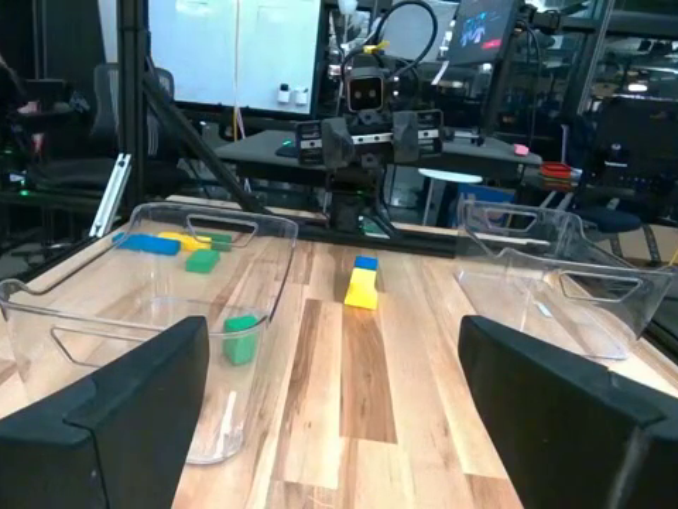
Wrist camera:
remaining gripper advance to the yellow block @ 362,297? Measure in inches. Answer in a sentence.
Looking down the gripper's axis, the fingertips are behind the yellow block @ 362,297 by 15.7 inches.
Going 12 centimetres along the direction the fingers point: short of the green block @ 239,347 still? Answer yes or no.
Yes.
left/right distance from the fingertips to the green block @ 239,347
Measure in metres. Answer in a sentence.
To be in line with the green block @ 239,347, the fingertips should slide 0.062 metres to the left.
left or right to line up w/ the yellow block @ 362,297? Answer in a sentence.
The lateral correction needed for the yellow block @ 362,297 is to the right.
